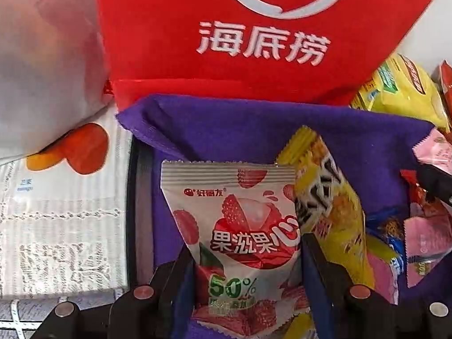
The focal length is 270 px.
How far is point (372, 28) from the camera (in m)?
0.17
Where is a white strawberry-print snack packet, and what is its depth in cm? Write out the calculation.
Location: (242, 240)
Edges: (191, 256), (300, 245)
Size in the image = √((300 - 191)² + (256 - 245)²) = 110 px
Actual size ≈ 4.5 cm
Depth = focal length · actual size / size in the image = 270 · 4.5 / 110 = 11.0 cm
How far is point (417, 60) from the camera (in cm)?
37.8
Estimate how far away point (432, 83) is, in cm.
32.8
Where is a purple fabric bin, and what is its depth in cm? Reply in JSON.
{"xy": [211, 133], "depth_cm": 22.2}
